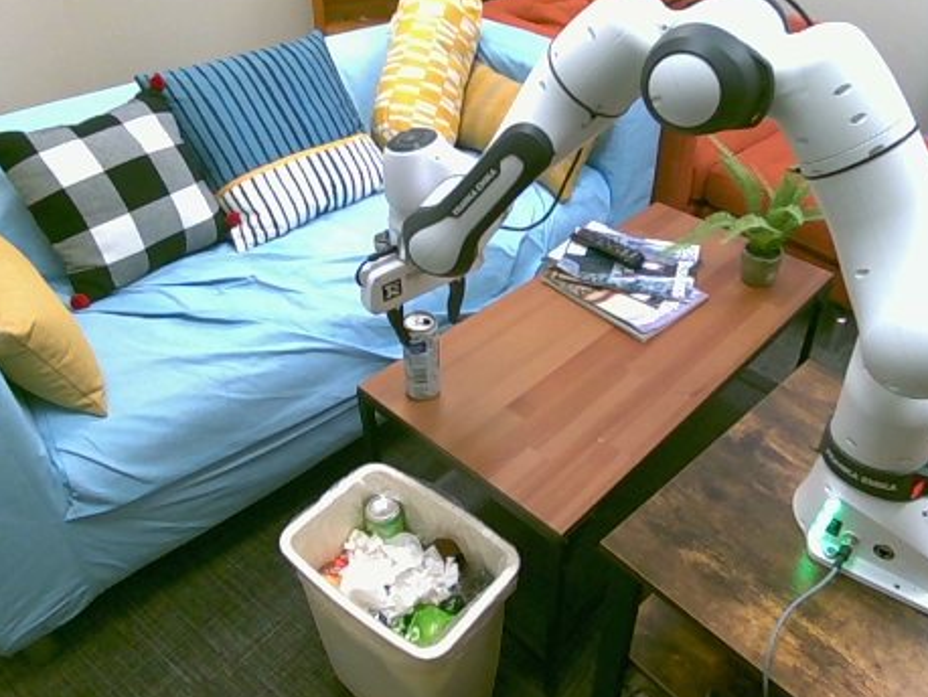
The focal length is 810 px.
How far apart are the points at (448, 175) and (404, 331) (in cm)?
28.9
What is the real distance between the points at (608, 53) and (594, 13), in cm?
4.7
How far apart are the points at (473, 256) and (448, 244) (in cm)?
3.5
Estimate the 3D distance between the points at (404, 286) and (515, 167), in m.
0.338
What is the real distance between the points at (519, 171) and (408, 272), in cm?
32.1
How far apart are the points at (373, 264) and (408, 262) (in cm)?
4.9
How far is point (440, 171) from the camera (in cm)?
104.3
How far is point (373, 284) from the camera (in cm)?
112.4
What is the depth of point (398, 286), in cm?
115.5
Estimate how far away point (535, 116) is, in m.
0.876
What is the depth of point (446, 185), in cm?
102.5
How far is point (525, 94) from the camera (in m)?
0.890
